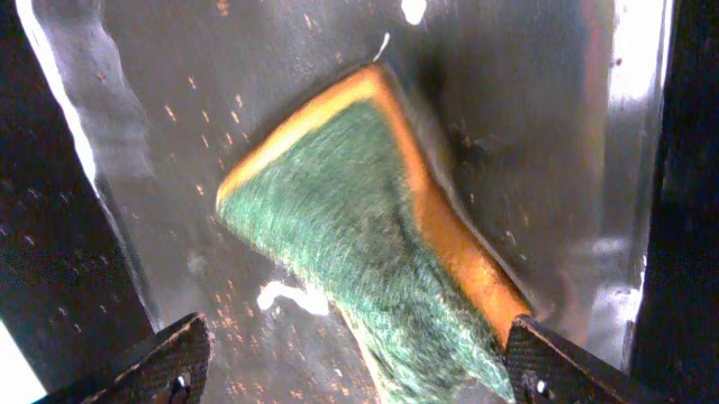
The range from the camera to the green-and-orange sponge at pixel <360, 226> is 11.1 centimetres.
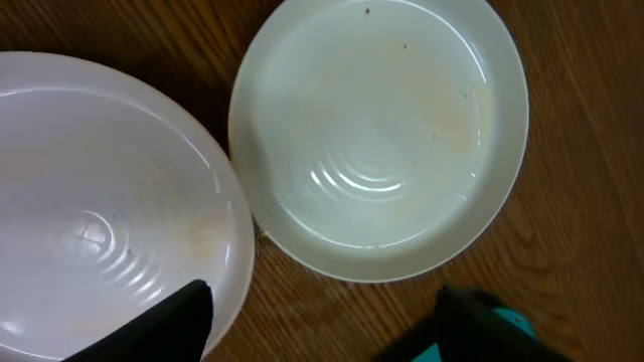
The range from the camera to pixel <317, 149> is 20.5 centimetres.
